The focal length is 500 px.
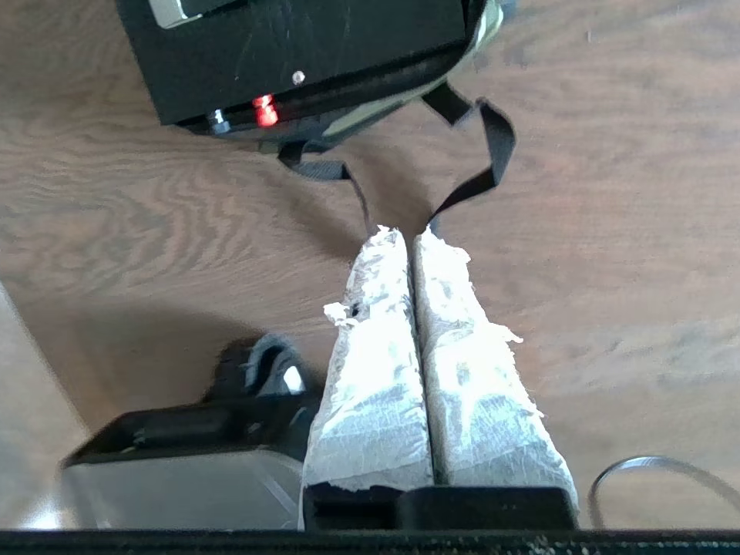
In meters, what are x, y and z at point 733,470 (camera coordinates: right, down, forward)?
(0.450, 0.239, 0.609)

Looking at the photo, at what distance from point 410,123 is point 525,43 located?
0.131 metres

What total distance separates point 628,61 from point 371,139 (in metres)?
0.253

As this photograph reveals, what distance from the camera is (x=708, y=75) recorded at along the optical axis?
0.447m

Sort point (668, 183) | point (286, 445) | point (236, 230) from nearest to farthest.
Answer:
point (286, 445)
point (668, 183)
point (236, 230)

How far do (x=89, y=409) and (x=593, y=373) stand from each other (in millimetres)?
773

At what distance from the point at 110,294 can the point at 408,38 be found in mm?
561

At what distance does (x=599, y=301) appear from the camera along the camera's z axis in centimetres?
55.6

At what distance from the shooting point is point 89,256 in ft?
2.231

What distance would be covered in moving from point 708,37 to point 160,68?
1.541 ft

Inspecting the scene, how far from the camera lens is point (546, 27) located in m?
0.458

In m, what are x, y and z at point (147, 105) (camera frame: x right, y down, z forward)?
(-0.258, -0.199, 0.571)

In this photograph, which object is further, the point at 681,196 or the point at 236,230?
the point at 236,230

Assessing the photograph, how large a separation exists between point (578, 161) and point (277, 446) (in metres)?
0.396

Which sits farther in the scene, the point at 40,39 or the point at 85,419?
the point at 85,419

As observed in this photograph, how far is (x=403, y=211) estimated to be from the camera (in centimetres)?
55.8

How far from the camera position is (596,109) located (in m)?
0.477

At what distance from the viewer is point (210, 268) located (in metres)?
0.646

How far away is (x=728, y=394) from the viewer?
569 millimetres

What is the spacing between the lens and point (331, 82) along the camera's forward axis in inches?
14.97

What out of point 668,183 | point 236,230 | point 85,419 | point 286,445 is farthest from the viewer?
point 85,419

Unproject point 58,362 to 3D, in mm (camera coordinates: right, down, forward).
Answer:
(-499, 137, 782)
